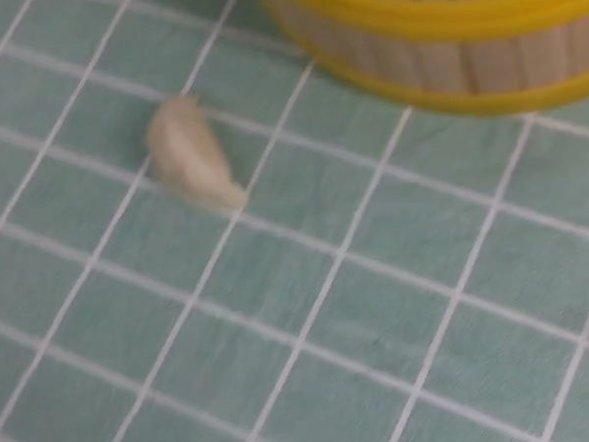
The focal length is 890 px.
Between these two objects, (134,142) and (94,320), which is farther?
(134,142)

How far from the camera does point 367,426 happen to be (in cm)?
31.5

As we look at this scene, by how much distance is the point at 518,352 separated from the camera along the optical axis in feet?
1.014

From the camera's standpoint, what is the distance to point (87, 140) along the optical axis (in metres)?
0.399

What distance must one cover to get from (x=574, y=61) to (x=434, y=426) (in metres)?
0.141

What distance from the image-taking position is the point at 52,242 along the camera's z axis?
383 millimetres

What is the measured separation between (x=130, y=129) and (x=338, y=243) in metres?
0.109

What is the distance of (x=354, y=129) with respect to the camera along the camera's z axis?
36.4 cm

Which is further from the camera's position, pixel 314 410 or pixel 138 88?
pixel 138 88

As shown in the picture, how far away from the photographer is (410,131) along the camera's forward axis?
0.357m

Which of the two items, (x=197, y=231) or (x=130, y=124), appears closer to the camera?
(x=197, y=231)

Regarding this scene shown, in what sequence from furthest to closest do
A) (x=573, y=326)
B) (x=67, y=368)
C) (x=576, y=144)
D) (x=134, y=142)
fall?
(x=134, y=142) → (x=67, y=368) → (x=576, y=144) → (x=573, y=326)

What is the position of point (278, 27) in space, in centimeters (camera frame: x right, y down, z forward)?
(-0.6, -8.3, 39.5)

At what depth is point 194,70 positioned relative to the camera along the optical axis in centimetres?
39.8

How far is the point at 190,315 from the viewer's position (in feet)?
1.157

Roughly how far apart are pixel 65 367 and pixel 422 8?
0.192 meters

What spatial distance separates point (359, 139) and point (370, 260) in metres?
0.052

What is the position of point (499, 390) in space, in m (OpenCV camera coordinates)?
(0.072, 0.059, 0.306)

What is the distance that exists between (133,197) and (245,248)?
5.6cm

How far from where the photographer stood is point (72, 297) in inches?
14.60

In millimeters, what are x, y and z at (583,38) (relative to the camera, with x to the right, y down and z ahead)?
(101, -64, 308)

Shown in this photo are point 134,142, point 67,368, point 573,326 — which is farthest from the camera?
point 134,142
